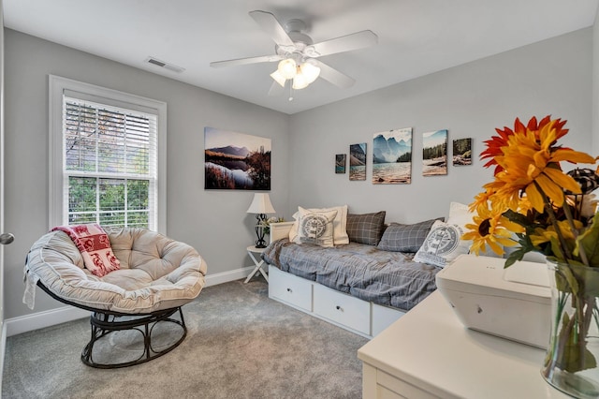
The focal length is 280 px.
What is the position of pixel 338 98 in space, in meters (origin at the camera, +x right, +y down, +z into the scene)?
(0.52, -1.36, 3.76)

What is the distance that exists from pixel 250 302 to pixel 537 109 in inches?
127

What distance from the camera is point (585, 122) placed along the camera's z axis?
2182 millimetres

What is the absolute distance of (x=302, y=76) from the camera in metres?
2.15

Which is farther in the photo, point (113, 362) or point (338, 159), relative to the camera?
point (338, 159)

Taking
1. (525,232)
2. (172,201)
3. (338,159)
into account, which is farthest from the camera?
(338,159)

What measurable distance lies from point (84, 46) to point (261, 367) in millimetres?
3077

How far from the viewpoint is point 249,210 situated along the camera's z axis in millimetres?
3701

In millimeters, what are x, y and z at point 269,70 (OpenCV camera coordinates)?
(-318, -1347, 2918)

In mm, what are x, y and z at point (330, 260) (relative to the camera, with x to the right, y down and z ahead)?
(286, 560, 2545)

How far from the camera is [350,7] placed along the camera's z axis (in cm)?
194

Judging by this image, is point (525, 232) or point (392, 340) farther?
point (392, 340)

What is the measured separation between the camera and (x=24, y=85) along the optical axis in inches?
91.2

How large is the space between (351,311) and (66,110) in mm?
3109

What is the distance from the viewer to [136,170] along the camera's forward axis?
2.97m

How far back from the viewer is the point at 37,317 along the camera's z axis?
237 centimetres

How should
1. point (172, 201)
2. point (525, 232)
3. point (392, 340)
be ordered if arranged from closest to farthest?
1. point (525, 232)
2. point (392, 340)
3. point (172, 201)

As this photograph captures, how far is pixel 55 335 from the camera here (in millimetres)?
2260

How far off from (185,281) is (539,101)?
325 centimetres

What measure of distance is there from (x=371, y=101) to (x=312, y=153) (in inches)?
44.0

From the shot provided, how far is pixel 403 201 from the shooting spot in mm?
3209

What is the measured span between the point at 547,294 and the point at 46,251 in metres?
2.67

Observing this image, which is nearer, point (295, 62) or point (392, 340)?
point (392, 340)
